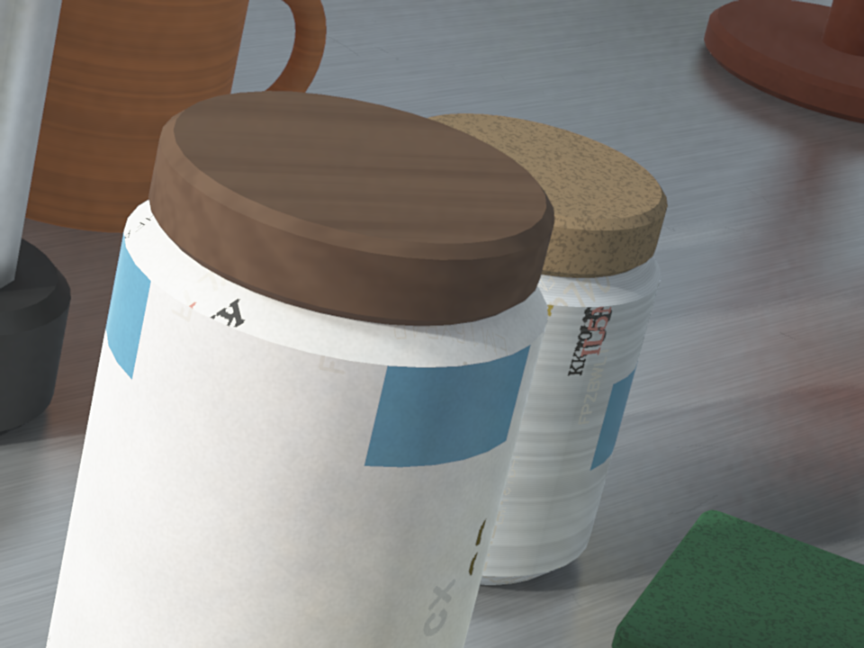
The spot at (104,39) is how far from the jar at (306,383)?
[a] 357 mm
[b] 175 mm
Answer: a
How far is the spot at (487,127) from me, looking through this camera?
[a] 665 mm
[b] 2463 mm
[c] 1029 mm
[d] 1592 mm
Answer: a
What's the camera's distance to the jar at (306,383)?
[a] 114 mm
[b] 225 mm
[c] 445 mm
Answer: c
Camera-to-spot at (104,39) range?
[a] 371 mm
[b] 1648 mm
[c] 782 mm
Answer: c
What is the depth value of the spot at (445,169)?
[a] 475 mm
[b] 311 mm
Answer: a
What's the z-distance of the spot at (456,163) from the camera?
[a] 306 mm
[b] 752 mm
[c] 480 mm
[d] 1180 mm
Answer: c
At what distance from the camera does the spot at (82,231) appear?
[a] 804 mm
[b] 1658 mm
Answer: a
